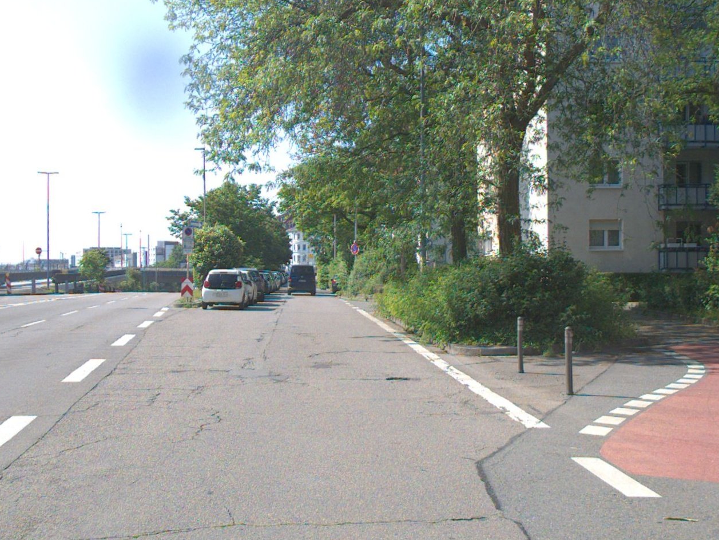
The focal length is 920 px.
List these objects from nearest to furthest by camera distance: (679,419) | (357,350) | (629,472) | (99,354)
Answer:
(629,472)
(679,419)
(99,354)
(357,350)

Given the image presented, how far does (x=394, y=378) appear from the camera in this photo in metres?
13.0

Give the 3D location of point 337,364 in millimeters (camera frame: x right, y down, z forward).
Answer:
(-349, 1442, 14772)

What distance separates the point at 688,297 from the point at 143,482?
76.2 feet

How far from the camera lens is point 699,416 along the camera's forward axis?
1005 centimetres

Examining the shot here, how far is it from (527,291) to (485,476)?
11519 mm

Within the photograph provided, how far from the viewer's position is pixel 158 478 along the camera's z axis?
21.9 ft

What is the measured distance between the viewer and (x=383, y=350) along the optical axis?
17387 millimetres

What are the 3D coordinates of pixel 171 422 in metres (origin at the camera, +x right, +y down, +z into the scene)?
(-1.82, 1.41, 8.92)

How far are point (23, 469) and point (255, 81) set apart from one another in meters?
12.3

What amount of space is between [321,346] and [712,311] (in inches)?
488

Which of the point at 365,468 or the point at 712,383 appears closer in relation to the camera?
the point at 365,468

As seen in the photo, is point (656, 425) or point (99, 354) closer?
point (656, 425)

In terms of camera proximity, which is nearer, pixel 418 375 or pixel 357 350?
pixel 418 375

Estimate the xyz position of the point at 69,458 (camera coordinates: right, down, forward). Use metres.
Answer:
(-2.26, 1.40, 7.11)

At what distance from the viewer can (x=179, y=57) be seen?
821 inches

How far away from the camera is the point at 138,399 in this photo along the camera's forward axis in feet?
34.6

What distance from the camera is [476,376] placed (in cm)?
1326

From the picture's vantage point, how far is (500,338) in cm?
1742

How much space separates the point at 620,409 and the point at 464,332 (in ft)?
25.2

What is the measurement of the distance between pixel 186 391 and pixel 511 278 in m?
8.69

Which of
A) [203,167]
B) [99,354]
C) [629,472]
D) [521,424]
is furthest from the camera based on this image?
[203,167]

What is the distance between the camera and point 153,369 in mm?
13761
